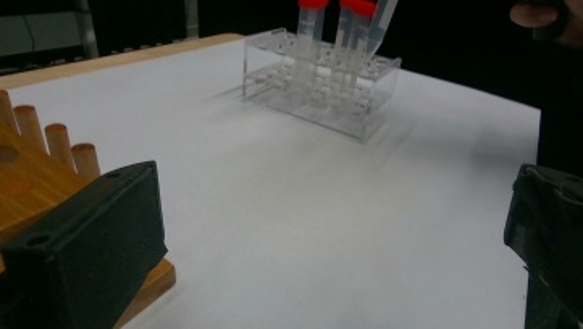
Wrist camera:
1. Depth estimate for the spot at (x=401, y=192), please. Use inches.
11.5 inches, roughly.
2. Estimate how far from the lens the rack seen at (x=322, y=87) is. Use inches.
14.6 inches or so.
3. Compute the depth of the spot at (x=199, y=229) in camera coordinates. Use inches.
Depth: 9.2 inches.
